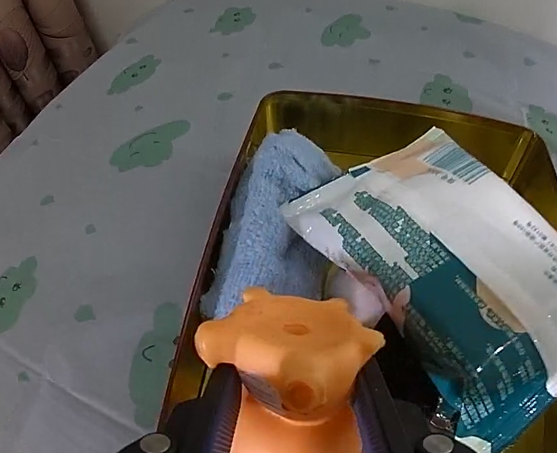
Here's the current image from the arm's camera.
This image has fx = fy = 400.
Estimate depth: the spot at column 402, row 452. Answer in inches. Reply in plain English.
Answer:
The range from the camera to the spot at column 402, row 452 is 2.7 in.
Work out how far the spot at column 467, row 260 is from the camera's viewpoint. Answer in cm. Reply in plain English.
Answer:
The distance from the camera to the spot at column 467, row 260 is 12.9 cm.
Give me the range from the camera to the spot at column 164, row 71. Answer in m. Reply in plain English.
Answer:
The camera is separated from the spot at column 164, row 71 by 0.358 m.
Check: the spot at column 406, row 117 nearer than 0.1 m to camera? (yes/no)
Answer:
No
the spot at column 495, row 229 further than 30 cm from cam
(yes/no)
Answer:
No
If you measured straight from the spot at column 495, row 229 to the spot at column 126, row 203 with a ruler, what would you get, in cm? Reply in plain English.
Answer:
The direct distance between the spot at column 495, row 229 and the spot at column 126, row 203 works out to 22.5 cm.
